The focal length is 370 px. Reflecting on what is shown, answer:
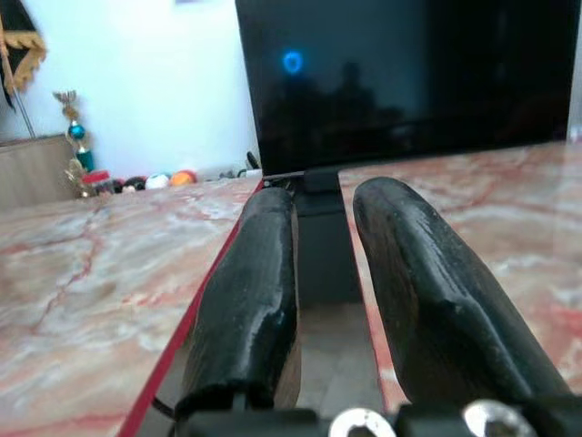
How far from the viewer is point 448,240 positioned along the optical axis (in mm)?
67

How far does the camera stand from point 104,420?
0.845ft

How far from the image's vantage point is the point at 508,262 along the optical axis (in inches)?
16.04

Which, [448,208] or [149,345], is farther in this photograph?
[448,208]

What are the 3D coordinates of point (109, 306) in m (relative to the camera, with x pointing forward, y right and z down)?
(0.411, -0.203, 0.103)

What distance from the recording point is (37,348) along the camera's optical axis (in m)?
0.351

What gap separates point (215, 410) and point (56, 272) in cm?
56.7

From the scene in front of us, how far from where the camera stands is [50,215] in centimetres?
86.9

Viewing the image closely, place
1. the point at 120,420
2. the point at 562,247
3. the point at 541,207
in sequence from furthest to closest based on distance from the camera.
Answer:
the point at 541,207 > the point at 562,247 > the point at 120,420

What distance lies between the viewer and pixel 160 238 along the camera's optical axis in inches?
23.79

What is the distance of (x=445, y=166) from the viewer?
87.0 centimetres

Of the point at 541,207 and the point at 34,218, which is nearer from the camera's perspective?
the point at 541,207

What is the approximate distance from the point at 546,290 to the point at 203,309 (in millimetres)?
384

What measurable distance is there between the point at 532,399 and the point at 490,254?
1.394 ft

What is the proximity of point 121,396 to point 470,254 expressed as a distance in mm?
296

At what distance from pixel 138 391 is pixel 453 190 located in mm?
604

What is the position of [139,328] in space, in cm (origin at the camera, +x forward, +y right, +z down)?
(36.2, -14.9, 11.2)

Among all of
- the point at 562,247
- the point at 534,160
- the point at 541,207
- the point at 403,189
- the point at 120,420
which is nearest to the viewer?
the point at 403,189

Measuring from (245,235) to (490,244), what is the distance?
46.1 cm

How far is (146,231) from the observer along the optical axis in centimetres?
65.1

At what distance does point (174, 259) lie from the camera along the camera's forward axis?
0.514 m

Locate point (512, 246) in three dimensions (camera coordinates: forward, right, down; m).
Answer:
(0.442, 0.267, 0.039)
